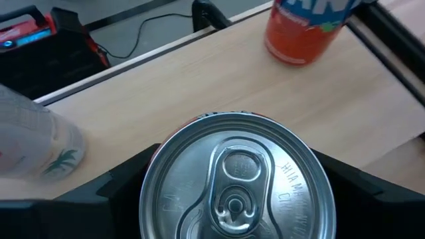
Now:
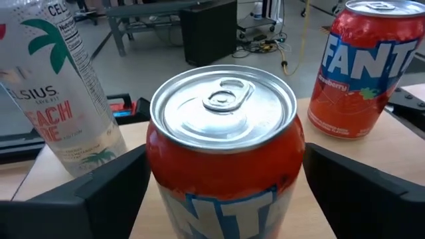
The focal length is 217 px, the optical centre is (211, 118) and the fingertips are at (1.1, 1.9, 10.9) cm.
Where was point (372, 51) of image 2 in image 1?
out of view
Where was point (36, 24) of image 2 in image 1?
out of view
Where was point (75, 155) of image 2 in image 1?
[32, 174]
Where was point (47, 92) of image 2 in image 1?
out of view
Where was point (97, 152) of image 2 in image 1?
[54, 160]
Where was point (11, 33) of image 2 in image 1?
out of view
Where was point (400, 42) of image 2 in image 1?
out of view
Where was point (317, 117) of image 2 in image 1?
[275, 48]
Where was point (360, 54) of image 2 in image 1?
out of view
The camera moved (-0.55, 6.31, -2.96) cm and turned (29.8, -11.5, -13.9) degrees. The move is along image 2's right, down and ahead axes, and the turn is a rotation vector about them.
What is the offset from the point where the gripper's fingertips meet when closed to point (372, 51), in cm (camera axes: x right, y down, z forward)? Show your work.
Same point in image 1: out of view, so can't triangulate
Estimated depth ≈ 16.2 cm
Right of the camera ≈ 12.2 cm
Down from the camera ≈ -5.1 cm
Offset = (right, down, depth) - fingertips = (12.2, -5.1, 16.2) - (1.1, 1.9, 10.9) = (11.1, -7.0, 5.3) cm
Would the fingertips close on that exact spot? no
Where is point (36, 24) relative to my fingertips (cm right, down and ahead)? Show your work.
Same point in image 1: out of view, so can't triangulate
Estimated depth ≈ 12.4 cm
Right of the camera ≈ -10.2 cm
Down from the camera ≈ -5.5 cm
Offset = (right, down, depth) - fingertips = (-10.2, -5.5, 12.4) - (1.1, 1.9, 10.9) = (-11.3, -7.4, 1.5) cm
Would the fingertips close on that exact spot? no
